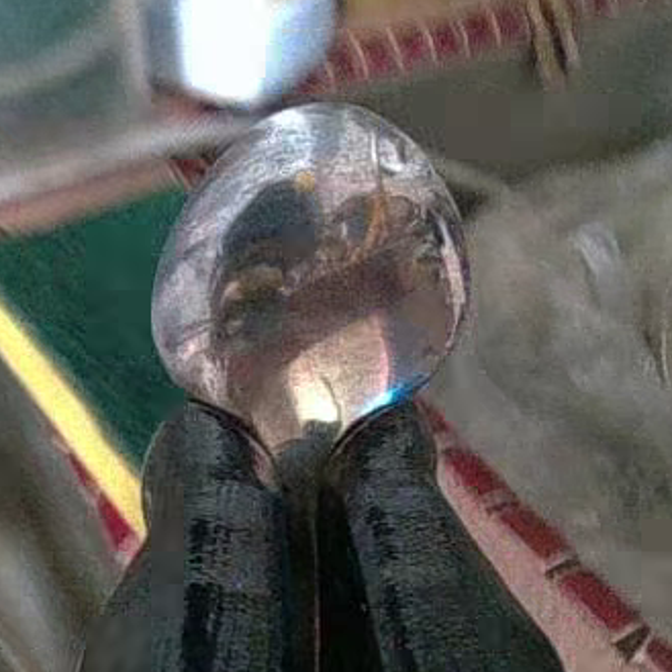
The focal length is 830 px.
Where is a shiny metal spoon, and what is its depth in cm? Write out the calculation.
Pixel: (313, 284)
Edge pixels: (220, 406), (416, 145)
Size in pixels = √((416 - 220)² + (406 - 145)²) = 326 px
Actual size ≈ 4.4 cm
Distance = focal length × actual size / size in pixels = 830 × 4.4 / 326 = 11.2 cm
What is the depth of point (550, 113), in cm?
43.1
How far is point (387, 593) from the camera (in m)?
0.065
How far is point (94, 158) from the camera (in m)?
0.284
